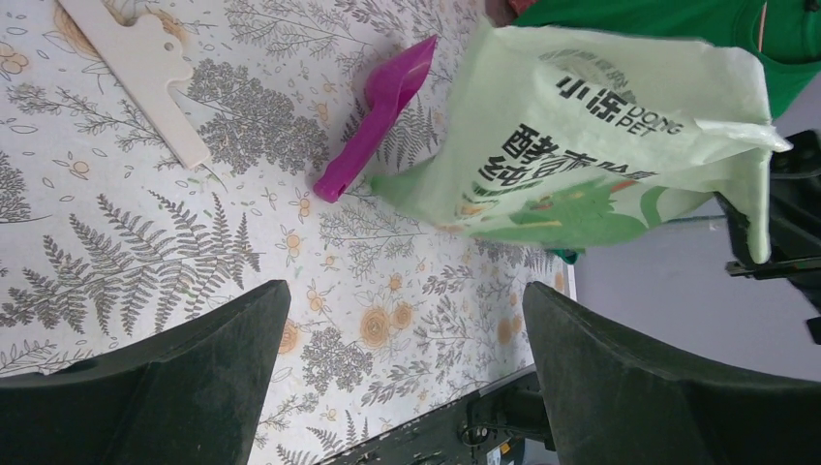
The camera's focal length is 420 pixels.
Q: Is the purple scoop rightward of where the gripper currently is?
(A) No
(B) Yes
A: (A)
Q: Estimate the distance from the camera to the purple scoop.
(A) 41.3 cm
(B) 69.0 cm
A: (A)
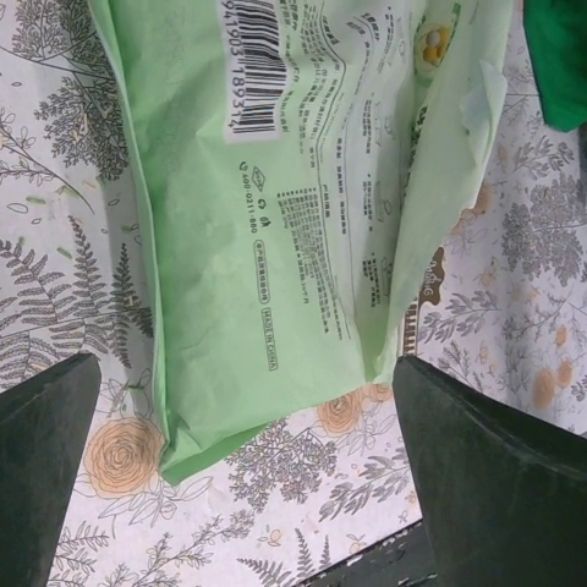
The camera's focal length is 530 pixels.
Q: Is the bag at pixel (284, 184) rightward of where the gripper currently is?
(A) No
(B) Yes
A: (B)
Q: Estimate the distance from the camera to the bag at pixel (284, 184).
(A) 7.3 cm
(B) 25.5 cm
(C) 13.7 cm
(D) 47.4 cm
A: (B)
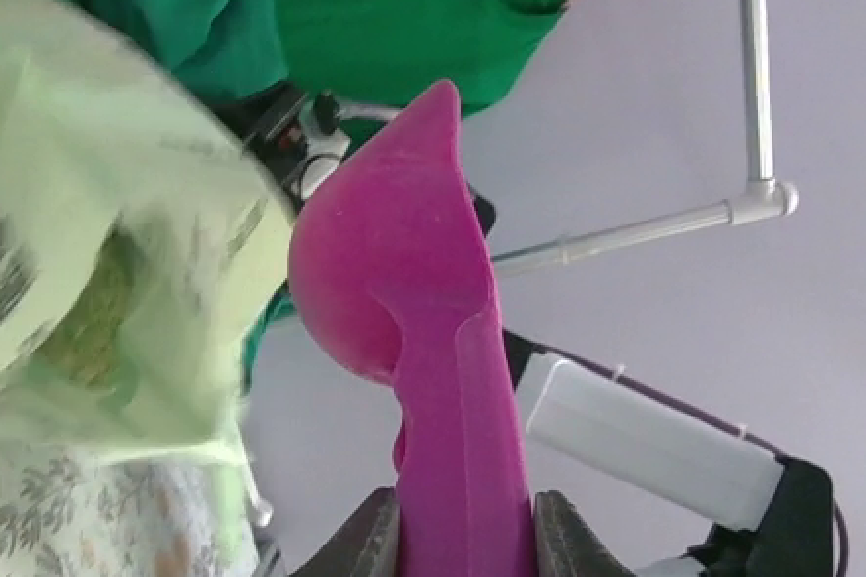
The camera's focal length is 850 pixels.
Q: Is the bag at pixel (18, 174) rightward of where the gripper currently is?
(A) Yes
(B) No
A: (B)
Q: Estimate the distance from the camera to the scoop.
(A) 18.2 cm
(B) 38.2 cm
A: (A)
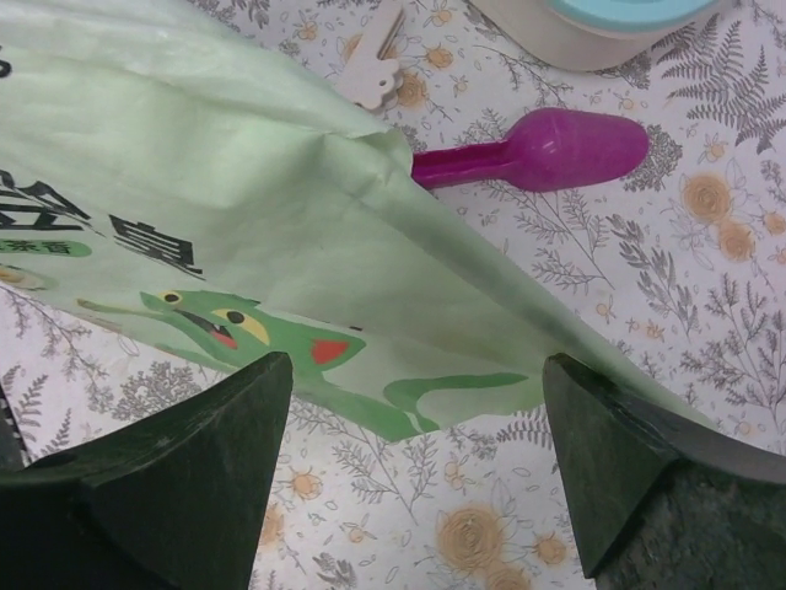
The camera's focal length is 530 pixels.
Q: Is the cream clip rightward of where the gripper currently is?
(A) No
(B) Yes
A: (A)
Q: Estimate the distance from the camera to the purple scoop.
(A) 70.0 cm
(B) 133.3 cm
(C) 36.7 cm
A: (C)
